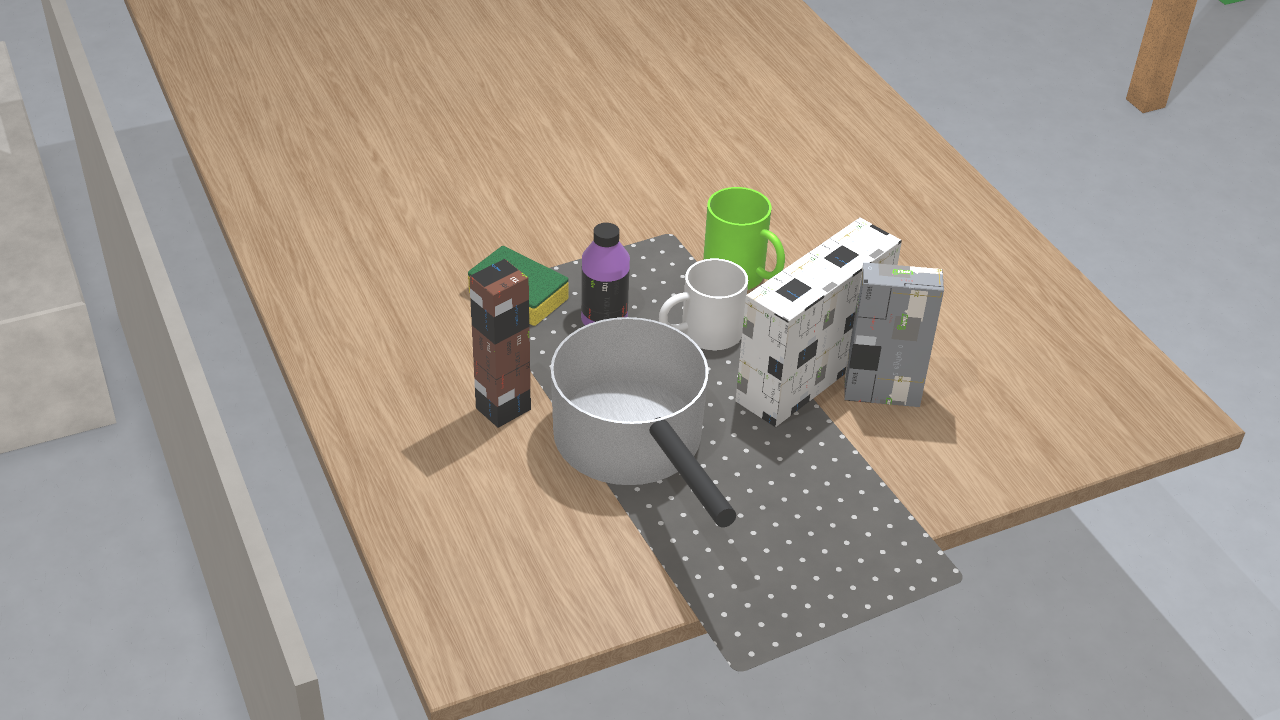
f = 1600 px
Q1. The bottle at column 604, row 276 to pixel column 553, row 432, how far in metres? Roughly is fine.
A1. 0.2 m

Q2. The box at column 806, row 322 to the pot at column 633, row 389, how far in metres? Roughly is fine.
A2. 0.2 m

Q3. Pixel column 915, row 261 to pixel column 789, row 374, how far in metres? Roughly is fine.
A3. 0.4 m

